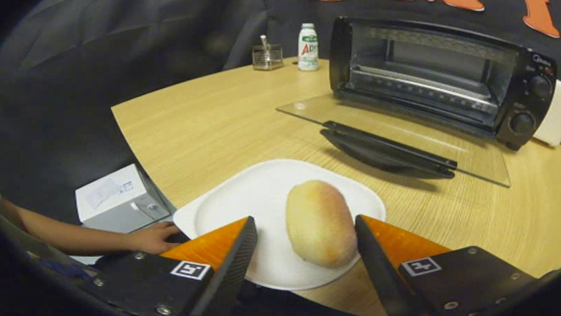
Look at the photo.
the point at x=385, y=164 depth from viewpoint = 0.221 m.
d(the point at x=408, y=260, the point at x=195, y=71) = 1.193 m.
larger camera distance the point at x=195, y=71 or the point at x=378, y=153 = The point at x=195, y=71.
